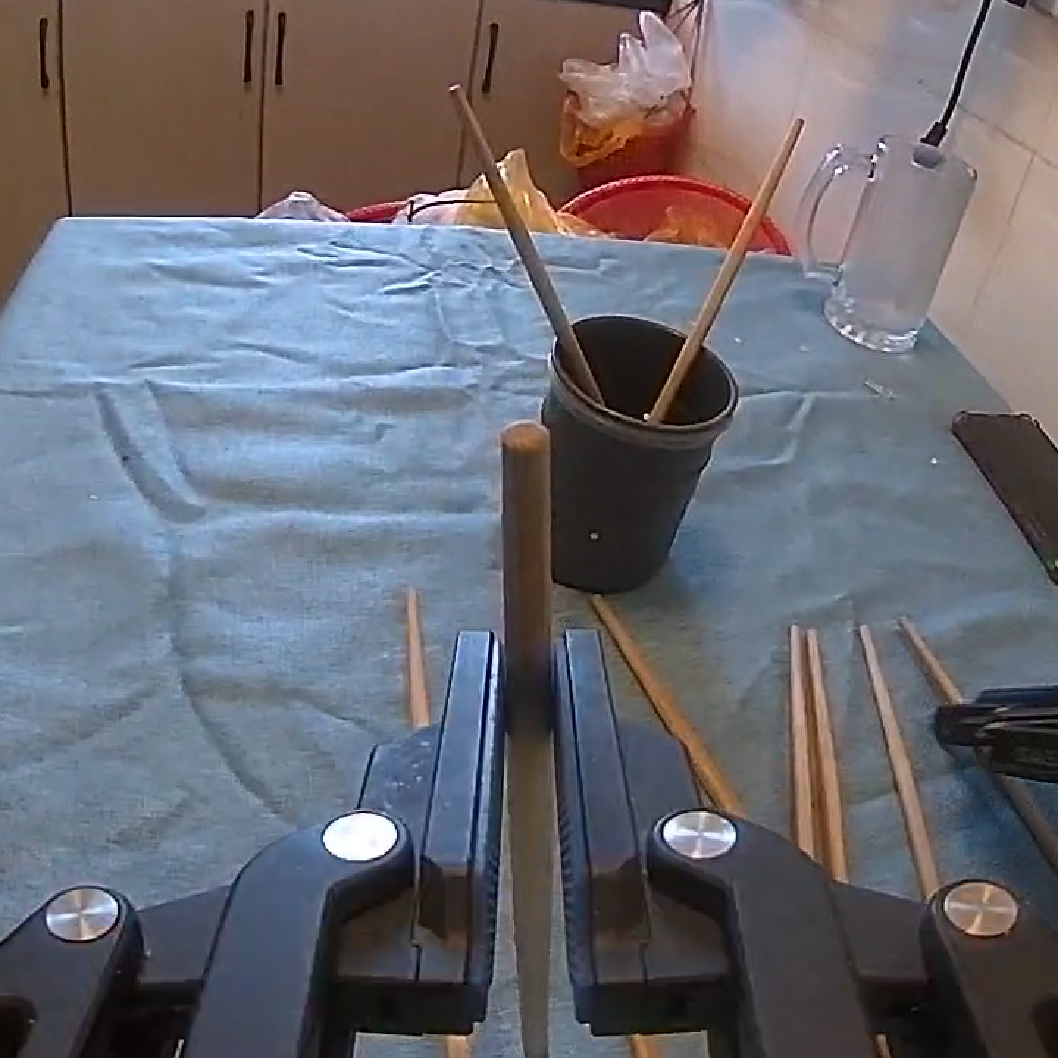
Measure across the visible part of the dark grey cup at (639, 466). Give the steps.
Real size ≈ 7.1 cm
Edge pixels: (543, 421), (694, 493)
Size in pixels = √((694 − 543)² + (493 − 421)²) = 167 px
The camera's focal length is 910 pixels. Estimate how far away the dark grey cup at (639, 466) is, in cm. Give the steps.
Distance = focal length × real size / size in pixels = 910 × 7.1 / 167 = 38.7 cm
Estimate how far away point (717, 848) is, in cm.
7.5
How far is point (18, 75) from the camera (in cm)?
132.1
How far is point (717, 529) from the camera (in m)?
0.462
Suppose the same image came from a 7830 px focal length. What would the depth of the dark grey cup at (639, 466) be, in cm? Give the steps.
Distance = focal length × real size / size in pixels = 7830 × 7.1 / 167 = 332.9 cm
